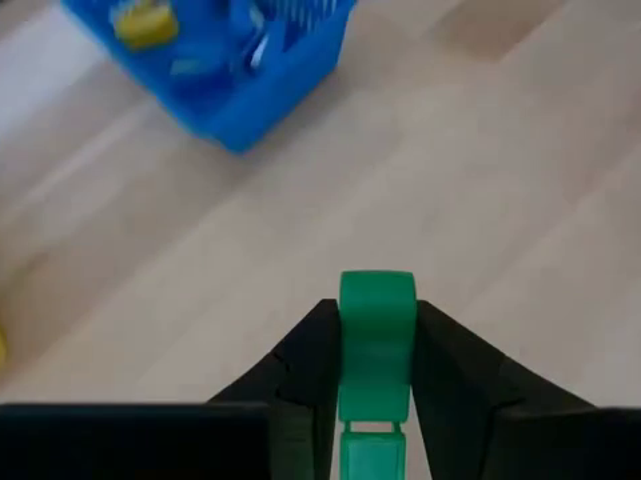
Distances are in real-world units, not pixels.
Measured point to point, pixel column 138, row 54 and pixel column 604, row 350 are 33.3 cm apart.
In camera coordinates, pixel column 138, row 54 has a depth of 29.4 cm.
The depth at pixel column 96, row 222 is 26.7 cm.
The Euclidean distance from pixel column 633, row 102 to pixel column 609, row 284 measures 11.2 cm.
